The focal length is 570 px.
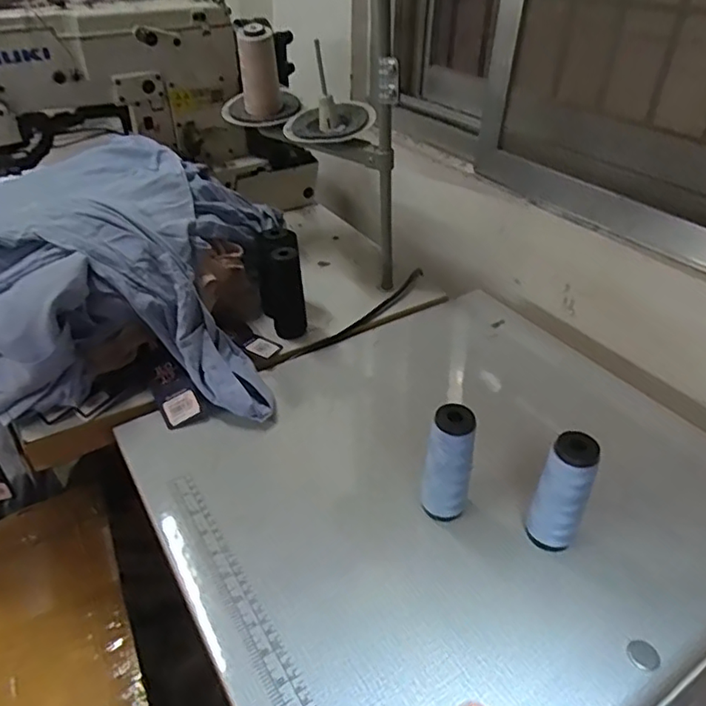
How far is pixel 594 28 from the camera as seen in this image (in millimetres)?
914

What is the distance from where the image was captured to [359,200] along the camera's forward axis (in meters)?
1.313

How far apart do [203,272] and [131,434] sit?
21.3cm

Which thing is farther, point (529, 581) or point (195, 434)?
point (195, 434)

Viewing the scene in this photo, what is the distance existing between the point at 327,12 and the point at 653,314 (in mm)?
810

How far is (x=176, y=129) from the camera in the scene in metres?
0.947

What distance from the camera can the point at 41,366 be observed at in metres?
0.580

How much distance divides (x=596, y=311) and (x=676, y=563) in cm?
37.9

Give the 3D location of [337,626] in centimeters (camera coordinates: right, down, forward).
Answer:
(-1.3, 21.7, 45.2)

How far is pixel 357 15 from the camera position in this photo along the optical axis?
42.69 inches

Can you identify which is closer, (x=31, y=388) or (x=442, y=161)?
(x=31, y=388)

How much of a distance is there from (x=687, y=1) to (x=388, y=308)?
1.968 feet

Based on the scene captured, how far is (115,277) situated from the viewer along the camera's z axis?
619 mm

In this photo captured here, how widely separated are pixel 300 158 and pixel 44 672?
0.891 meters

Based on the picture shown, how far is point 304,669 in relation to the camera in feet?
1.391

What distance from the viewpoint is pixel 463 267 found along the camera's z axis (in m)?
1.012

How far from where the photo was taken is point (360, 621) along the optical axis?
0.456 metres

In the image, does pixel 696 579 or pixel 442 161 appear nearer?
pixel 696 579

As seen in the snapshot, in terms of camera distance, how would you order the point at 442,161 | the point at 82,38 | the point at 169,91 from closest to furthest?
1. the point at 82,38
2. the point at 169,91
3. the point at 442,161

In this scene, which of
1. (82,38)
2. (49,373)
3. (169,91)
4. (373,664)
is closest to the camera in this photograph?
(373,664)

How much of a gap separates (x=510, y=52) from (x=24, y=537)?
0.979 meters

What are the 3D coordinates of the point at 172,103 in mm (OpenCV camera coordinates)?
(-292, -404, 922)

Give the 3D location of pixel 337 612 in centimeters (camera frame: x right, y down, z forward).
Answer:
(-1.3, 21.0, 46.2)
